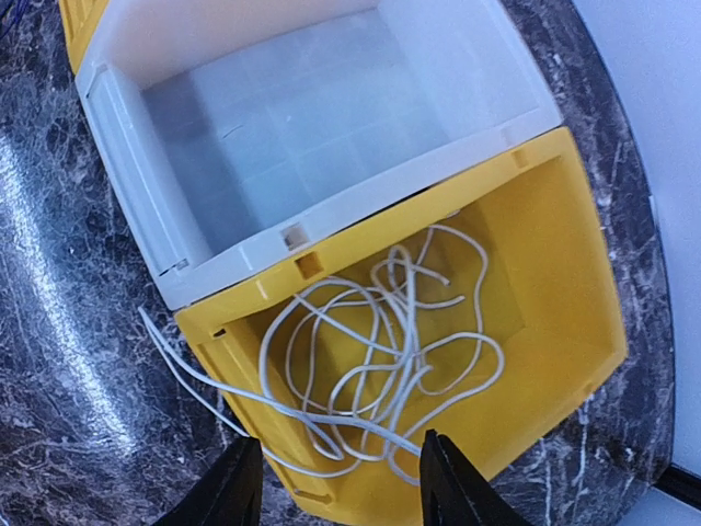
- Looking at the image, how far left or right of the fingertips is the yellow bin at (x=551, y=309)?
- right: 0.116 metres
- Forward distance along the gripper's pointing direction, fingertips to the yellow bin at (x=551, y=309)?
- 0.094 metres
